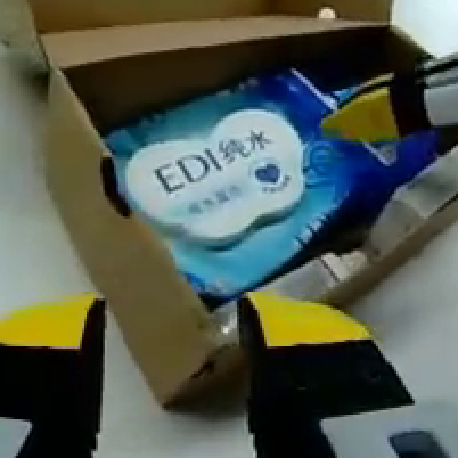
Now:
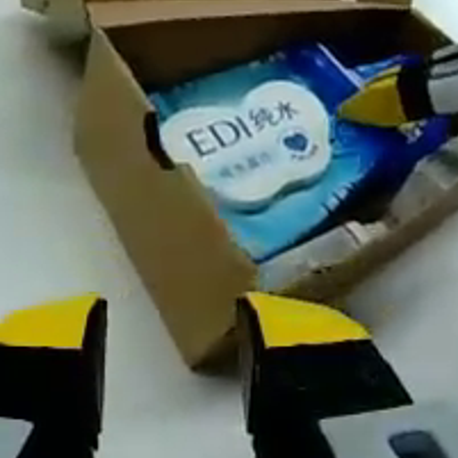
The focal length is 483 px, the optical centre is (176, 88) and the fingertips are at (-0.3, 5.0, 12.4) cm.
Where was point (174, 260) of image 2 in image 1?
[139, 305]
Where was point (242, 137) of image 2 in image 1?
[211, 171]
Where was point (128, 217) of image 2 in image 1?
[95, 255]
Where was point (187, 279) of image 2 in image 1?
[154, 322]
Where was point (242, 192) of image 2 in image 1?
[211, 228]
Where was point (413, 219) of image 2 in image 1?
[395, 248]
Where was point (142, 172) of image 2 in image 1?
[103, 215]
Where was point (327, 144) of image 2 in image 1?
[300, 174]
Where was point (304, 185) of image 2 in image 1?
[276, 218]
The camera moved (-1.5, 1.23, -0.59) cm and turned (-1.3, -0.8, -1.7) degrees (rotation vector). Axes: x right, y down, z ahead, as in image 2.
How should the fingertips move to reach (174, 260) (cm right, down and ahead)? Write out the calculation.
In image 1: (139, 305)
Lens distortion: too large to triangulate
Depth by eye ≈ 20.2 cm
Right of the camera ≈ -0.1 cm
Down from the camera ≈ 7.6 cm
Offset = (right, down, depth) - fingertips = (-0.1, 7.6, 20.2) - (-0.3, 5.0, 12.4) = (0.2, 2.6, 7.8) cm
Between the fingers? no
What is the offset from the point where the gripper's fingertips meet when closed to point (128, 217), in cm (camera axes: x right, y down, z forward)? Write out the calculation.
In image 1: (95, 255)
Lens distortion: too large to triangulate
Depth by eye ≈ 23.6 cm
Right of the camera ≈ -2.4 cm
Down from the camera ≈ 6.5 cm
Offset = (right, down, depth) - fingertips = (-2.4, 6.5, 23.6) - (-0.3, 5.0, 12.4) = (-2.1, 1.5, 11.2) cm
Between the fingers? no
